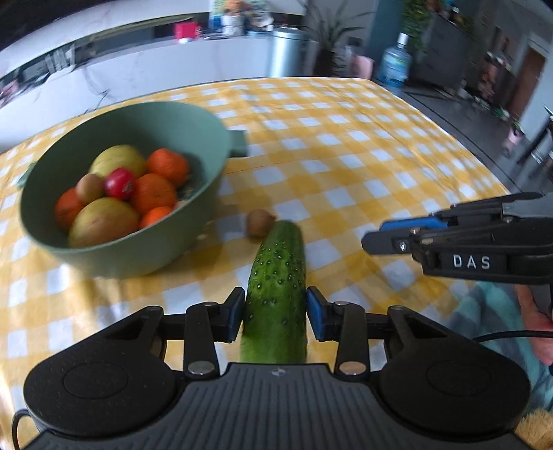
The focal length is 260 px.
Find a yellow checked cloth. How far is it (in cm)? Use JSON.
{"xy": [342, 158], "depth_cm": 34.2}
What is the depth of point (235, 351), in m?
0.173
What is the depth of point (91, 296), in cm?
17.6
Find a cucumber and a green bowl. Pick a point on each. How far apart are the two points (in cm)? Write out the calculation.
Cucumber: pixel (273, 335), depth ~ 11.5 cm
Green bowl: pixel (185, 128), depth ~ 24.8 cm
Difference across the image ~ 18.5 cm
Depth difference = 24.8 - 11.5 = 13.3 cm
Distance = sqrt(difference across the image**2 + depth difference**2) = sqrt(18.5**2 + 13.3**2) = 22.8 cm
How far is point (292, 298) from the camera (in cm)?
13.1
